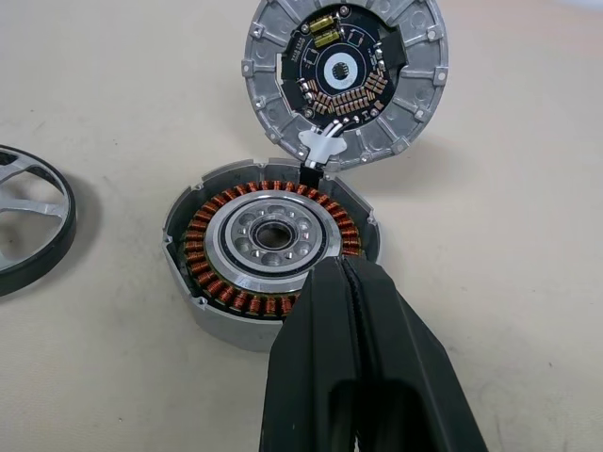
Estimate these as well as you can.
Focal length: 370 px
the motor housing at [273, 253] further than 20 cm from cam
Nope.
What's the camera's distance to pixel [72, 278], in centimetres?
16.8 cm.
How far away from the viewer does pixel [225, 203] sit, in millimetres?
178 mm.
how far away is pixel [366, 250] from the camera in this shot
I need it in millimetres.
169 mm.
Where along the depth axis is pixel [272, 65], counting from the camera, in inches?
6.9 in.
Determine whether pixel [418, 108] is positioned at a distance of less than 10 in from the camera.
Yep.
